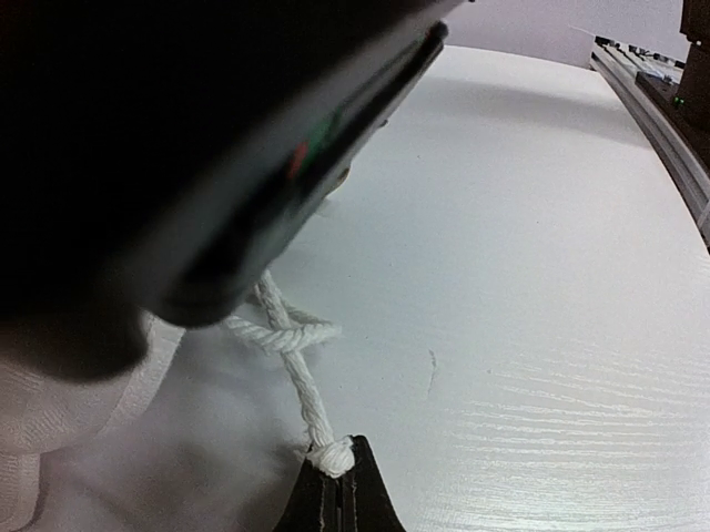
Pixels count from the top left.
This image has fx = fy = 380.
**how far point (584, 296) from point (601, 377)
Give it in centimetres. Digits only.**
3.7

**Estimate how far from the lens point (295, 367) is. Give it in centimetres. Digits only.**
11.2

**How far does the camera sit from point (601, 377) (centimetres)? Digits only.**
10.8

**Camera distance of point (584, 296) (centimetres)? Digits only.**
13.2

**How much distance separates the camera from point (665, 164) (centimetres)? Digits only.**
19.7

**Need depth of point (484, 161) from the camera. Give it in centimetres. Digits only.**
19.9

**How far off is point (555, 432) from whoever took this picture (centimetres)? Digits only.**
9.9

